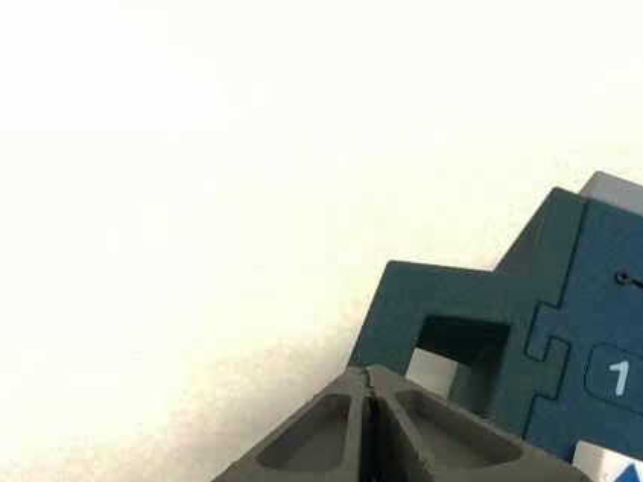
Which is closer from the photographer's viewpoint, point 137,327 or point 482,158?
point 137,327

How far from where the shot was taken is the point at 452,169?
11.61 inches

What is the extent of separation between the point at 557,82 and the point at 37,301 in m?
0.252

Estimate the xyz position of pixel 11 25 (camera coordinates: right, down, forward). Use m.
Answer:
(-0.146, -0.101, 0.315)

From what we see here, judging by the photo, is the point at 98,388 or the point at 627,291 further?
the point at 98,388

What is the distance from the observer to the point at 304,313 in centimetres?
26.4

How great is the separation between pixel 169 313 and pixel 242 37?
0.459ft

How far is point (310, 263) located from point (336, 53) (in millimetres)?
108

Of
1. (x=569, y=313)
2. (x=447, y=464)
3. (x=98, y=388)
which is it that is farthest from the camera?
(x=98, y=388)

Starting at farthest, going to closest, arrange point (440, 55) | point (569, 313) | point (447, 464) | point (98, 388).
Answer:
1. point (440, 55)
2. point (98, 388)
3. point (569, 313)
4. point (447, 464)

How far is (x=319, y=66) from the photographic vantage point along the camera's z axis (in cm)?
31.4

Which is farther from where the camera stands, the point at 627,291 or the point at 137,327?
the point at 137,327

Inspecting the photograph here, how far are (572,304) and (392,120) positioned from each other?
151mm

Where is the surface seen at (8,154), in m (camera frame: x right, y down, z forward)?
(-0.135, -0.037, 0.287)

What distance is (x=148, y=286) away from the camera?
265 millimetres

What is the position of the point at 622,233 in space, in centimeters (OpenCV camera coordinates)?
(8.5, -0.2, 18.6)

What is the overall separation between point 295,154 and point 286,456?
8.40 inches

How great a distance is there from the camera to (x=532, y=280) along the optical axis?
17.9 centimetres

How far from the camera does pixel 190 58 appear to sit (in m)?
0.312

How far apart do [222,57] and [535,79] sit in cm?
14.8

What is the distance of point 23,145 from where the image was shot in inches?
11.39

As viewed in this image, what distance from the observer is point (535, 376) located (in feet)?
0.546

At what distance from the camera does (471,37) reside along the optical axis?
32.5 centimetres
